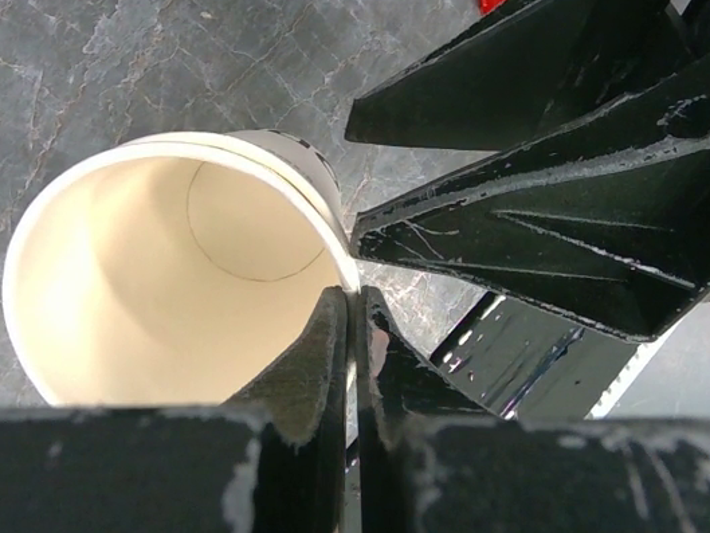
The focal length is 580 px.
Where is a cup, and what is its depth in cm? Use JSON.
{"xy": [175, 259], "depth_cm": 19.6}
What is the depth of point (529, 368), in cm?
37.9
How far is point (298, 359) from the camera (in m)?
0.096
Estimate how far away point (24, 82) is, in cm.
26.2
